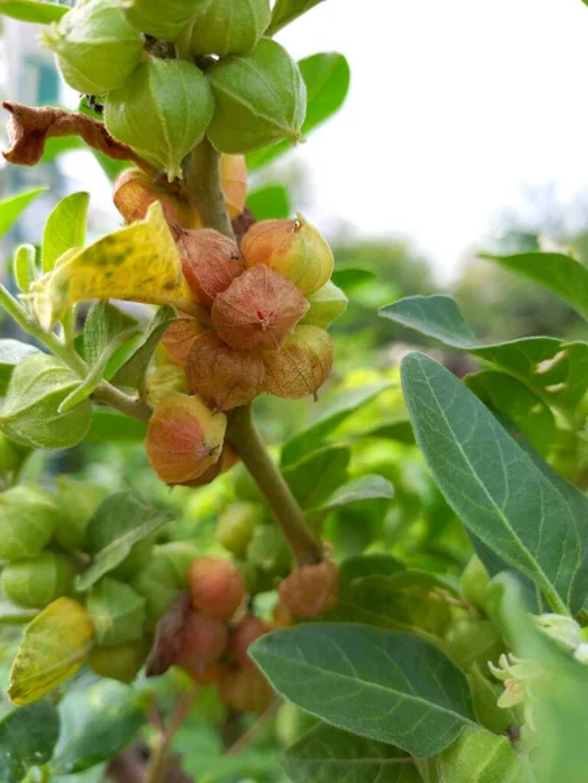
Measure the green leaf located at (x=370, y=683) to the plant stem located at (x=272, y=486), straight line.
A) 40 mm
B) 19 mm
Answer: A) 40 mm
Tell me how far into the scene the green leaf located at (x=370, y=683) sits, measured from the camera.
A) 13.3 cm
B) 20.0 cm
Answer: B) 20.0 cm
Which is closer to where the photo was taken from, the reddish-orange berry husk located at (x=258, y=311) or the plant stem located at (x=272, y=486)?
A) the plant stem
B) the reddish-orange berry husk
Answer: B) the reddish-orange berry husk
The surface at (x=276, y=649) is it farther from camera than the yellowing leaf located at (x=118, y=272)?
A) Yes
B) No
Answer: A) Yes
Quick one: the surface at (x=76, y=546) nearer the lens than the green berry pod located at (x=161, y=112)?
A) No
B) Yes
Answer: A) No
